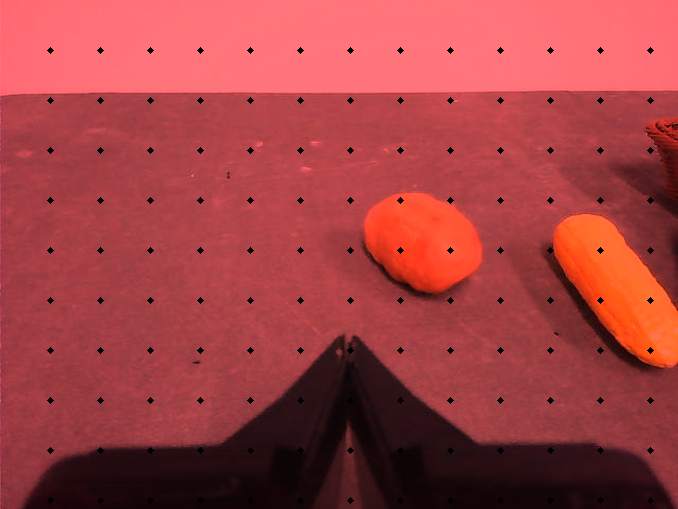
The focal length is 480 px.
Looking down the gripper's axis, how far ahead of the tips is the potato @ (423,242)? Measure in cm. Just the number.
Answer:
16.9
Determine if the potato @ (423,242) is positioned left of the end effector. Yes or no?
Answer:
no
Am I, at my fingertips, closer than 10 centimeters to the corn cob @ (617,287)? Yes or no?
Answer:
no
